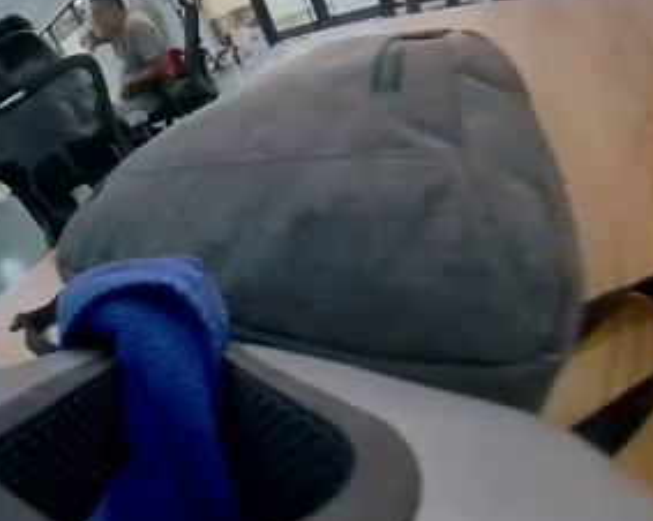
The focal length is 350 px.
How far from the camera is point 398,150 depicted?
142 mm

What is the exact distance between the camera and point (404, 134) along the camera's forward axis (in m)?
0.147

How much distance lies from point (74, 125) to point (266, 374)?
3.682ft

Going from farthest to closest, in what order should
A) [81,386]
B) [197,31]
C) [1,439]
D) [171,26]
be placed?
[171,26]
[197,31]
[81,386]
[1,439]

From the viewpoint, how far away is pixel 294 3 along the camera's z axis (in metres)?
3.655

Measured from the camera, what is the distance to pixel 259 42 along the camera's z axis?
4.008 metres

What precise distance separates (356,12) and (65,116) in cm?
382.6

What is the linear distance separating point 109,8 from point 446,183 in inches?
86.47

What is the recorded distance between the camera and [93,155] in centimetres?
92.3

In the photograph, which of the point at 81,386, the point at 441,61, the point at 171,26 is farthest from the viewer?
the point at 171,26

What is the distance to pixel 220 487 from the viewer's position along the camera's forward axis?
9.8 centimetres

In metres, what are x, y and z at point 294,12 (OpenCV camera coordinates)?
(-0.170, -3.018, 3.743)

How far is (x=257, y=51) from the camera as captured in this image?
3981mm

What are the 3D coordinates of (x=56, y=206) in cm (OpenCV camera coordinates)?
(-88.0, -14.8, 91.4)

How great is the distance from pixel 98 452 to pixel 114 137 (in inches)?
44.40

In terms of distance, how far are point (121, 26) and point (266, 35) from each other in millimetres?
3114

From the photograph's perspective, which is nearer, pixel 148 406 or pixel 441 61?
pixel 148 406

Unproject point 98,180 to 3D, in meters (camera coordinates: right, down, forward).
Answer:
(-0.720, -0.239, 0.935)

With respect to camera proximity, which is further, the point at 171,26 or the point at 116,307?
the point at 171,26

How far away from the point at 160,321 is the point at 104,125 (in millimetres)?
1104

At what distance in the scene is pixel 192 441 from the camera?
0.298 ft

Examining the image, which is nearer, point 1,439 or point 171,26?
point 1,439

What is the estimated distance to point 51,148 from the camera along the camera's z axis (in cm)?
81.5
